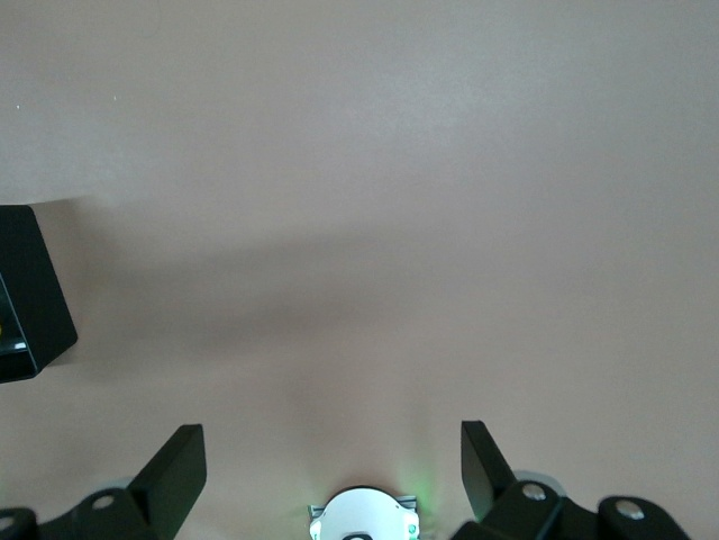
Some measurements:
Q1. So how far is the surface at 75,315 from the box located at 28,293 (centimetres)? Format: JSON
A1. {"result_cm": 10.0}

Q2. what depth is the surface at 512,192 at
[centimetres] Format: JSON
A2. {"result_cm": 61.5}

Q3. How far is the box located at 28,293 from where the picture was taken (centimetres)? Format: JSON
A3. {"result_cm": 59.0}

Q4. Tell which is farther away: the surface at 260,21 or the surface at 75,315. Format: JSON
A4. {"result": "surface at 75,315"}

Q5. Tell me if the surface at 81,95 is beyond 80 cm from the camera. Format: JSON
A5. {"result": false}

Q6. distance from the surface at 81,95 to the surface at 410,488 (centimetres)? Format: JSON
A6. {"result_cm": 79.2}

